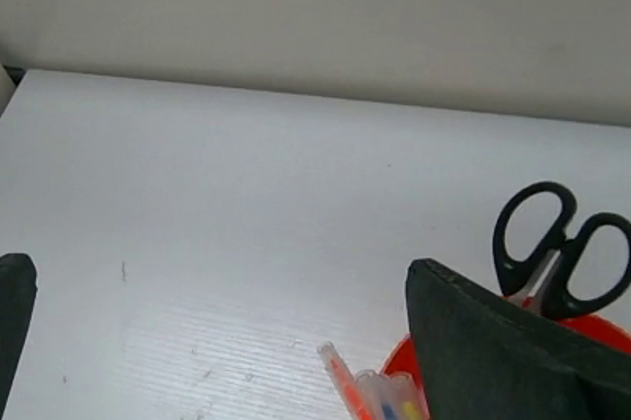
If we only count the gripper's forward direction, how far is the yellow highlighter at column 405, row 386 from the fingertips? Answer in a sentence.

The remaining forward travel before the fingers are even with the yellow highlighter at column 405, row 386 is 33 millimeters.

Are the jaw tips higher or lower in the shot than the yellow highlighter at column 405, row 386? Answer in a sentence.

The jaw tips are higher in the shot.

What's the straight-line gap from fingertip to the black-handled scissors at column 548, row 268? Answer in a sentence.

The black-handled scissors at column 548, row 268 sits 215 millimeters from the gripper's fingertips.

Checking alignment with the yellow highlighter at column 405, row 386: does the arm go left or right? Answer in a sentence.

With respect to the fingers, the yellow highlighter at column 405, row 386 is located on the right.

